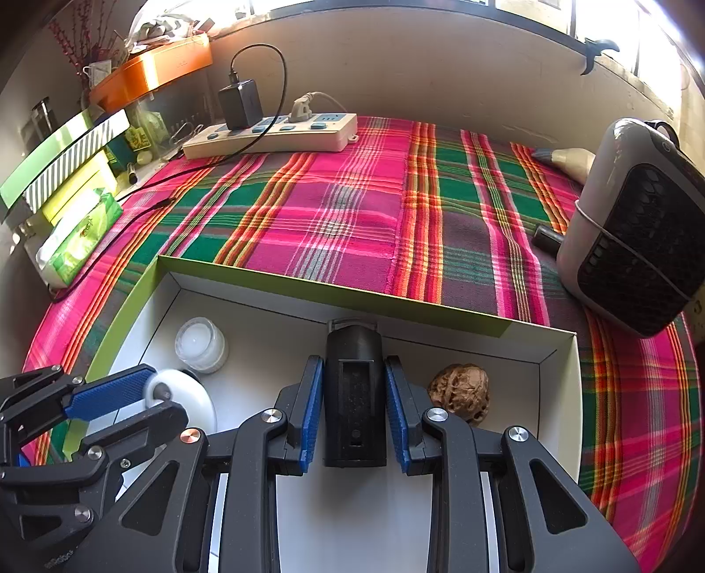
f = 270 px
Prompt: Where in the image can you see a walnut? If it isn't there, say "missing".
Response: <460, 392>

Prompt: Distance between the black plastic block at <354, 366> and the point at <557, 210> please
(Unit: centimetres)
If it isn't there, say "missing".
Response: 25.6 cm

